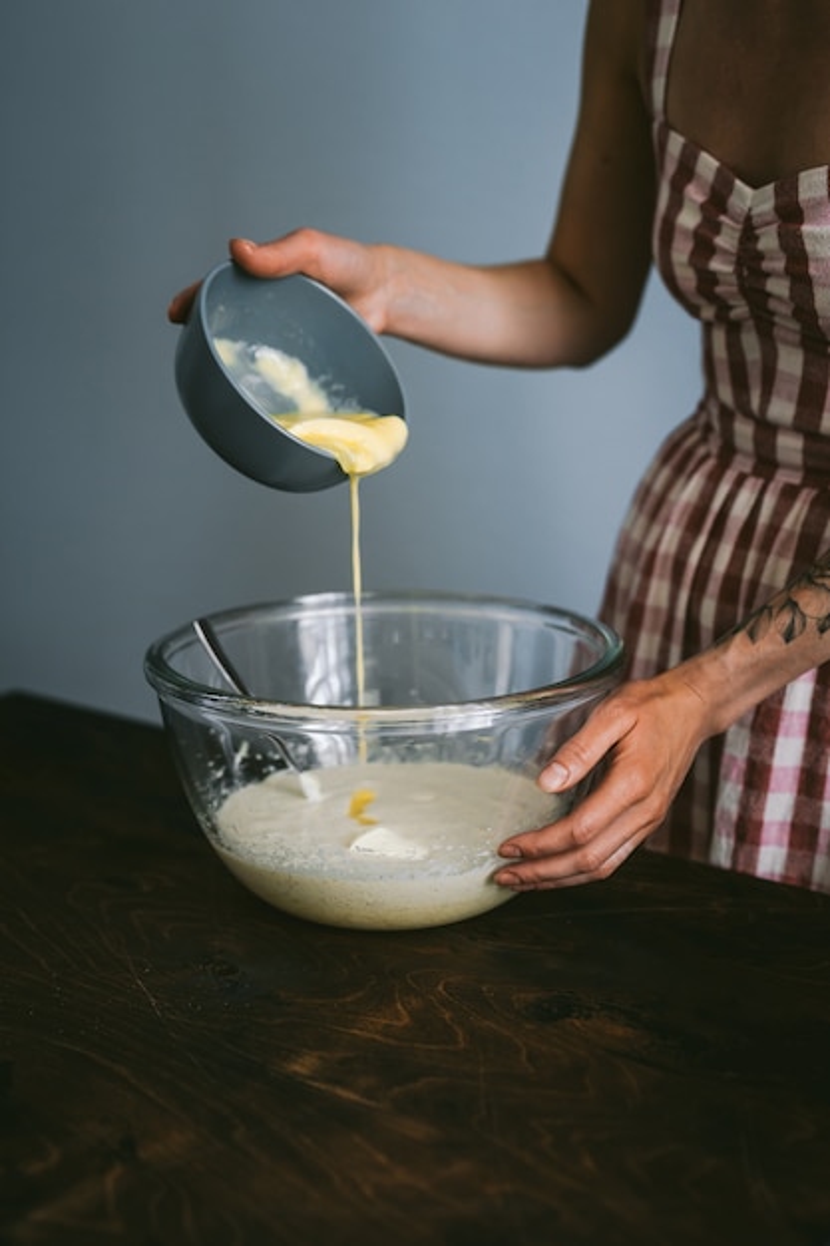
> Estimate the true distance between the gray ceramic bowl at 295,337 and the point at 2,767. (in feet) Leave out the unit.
1
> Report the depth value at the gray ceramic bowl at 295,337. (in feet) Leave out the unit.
4
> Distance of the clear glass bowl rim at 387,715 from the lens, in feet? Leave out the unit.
4
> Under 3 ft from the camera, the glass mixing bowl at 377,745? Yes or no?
No
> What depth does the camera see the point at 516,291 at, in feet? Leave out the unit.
5
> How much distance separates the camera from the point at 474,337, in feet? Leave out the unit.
5
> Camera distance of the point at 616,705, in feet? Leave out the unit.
4
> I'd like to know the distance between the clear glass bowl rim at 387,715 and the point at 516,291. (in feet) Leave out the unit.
2
